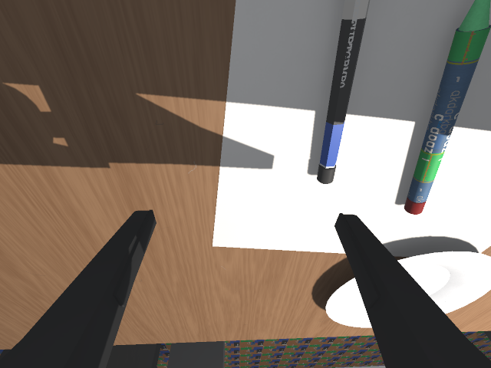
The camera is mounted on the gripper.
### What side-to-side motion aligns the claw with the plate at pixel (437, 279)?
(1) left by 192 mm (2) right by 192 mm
(2)

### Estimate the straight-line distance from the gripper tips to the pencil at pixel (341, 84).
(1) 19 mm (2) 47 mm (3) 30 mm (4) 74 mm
(4)

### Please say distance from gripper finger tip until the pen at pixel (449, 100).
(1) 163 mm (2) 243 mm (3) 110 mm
(3)

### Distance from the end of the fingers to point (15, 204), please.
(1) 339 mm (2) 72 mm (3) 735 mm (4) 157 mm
(4)

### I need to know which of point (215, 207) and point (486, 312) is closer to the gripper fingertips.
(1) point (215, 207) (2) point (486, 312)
(1)

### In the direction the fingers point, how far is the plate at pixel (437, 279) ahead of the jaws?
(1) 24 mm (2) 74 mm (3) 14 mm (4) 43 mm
(4)

